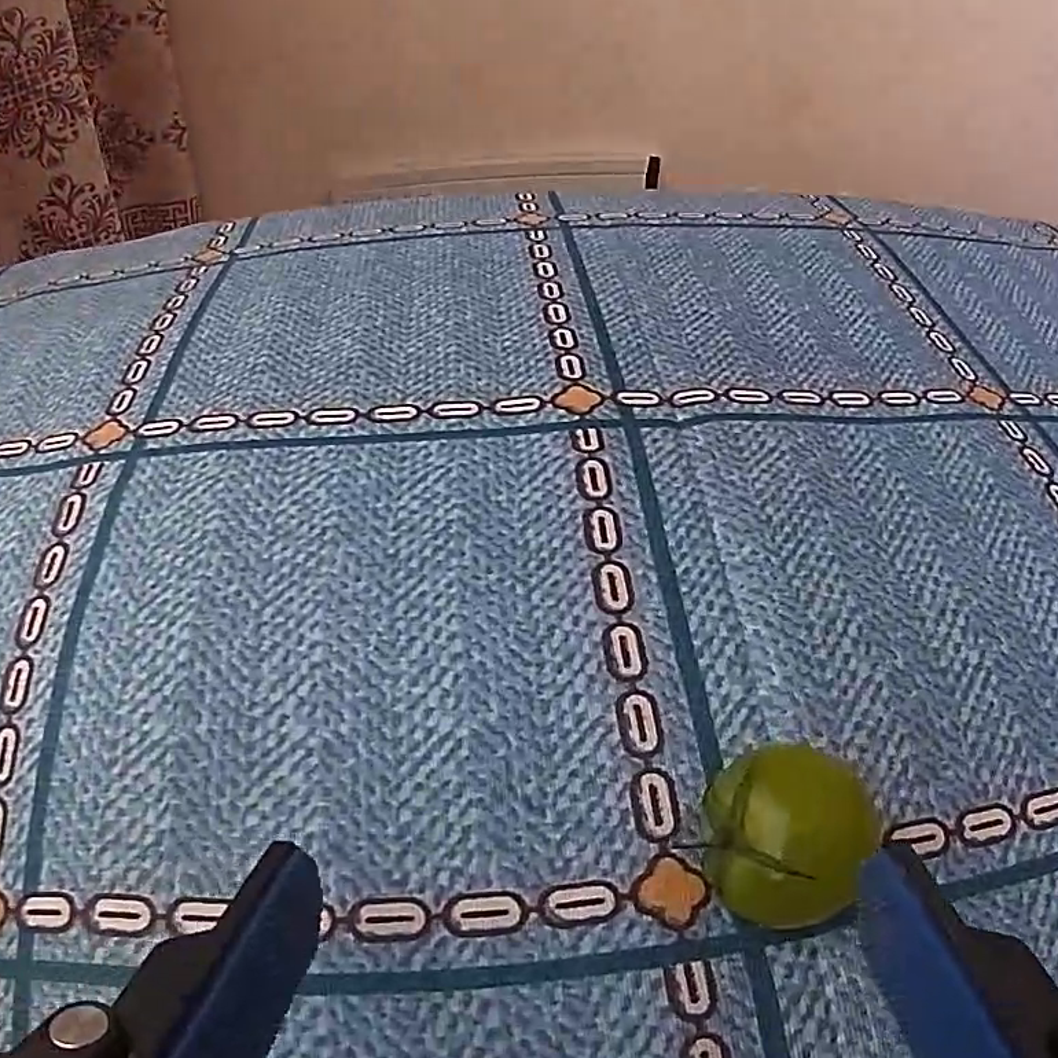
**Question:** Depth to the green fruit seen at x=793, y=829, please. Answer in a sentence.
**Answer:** The z-distance from the camera to the green fruit seen at x=793, y=829 is 4.8 inches.

